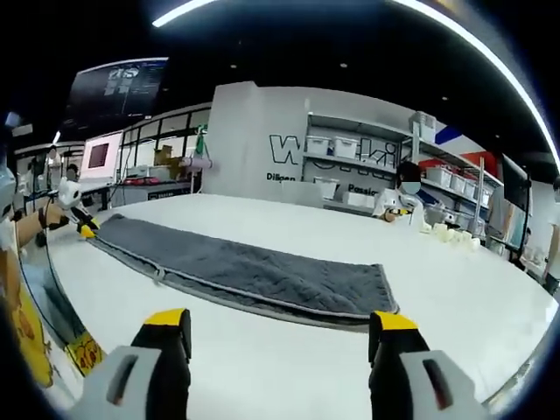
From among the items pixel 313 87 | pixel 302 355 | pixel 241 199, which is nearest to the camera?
pixel 302 355

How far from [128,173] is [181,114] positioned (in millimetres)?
2121

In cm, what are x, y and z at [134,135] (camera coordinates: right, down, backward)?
(-444.5, -271.8, -373.1)

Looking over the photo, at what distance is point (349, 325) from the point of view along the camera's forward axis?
0.677ft

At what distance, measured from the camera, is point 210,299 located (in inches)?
8.99

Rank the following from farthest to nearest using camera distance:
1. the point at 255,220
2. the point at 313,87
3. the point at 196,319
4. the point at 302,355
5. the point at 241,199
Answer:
the point at 313,87
the point at 241,199
the point at 255,220
the point at 196,319
the point at 302,355

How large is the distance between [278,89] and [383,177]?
224.2 cm

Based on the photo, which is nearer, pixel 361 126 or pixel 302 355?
pixel 302 355

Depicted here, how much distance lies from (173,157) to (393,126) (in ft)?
11.98

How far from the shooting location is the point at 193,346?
0.15m

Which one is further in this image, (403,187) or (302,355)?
(403,187)

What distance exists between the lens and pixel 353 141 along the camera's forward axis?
1.90m

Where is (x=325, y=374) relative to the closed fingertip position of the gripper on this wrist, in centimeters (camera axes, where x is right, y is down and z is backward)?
(3.3, 9.3, -0.6)

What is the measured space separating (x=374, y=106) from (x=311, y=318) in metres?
3.28

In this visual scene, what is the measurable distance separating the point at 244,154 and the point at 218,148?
1.600ft

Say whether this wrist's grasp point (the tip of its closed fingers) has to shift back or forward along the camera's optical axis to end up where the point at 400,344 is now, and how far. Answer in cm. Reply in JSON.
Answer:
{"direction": "back", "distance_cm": 6.8}

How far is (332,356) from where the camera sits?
0.16 m

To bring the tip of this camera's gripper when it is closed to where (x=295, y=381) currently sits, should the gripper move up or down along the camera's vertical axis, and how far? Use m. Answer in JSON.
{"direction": "down", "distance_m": 0.092}

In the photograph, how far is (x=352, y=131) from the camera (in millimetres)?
2419

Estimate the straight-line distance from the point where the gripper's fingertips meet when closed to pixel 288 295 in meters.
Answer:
0.12

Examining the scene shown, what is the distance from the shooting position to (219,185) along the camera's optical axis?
9.610 feet

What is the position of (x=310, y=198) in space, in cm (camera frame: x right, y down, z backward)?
(27.3, -25.4, -172.3)

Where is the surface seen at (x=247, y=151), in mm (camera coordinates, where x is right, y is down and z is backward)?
(-553, -1183, -2780)

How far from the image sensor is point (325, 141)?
2.09m

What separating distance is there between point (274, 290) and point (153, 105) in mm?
929

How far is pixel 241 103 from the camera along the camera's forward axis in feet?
8.32

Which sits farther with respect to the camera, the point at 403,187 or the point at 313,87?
the point at 313,87
